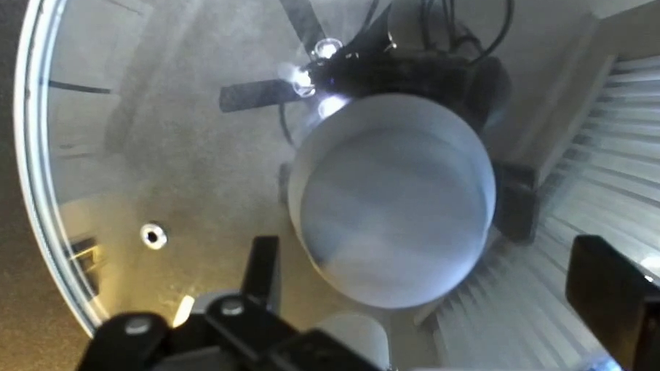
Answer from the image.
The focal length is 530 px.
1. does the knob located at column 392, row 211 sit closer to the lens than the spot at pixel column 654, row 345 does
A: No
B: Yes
A: No
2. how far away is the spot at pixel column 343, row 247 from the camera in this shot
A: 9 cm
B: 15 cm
B: 15 cm
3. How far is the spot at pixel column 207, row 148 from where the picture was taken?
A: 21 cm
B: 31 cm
A: 21 cm
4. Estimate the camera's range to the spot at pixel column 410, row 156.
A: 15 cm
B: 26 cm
A: 15 cm
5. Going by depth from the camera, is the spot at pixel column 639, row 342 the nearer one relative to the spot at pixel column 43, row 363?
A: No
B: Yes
B: Yes
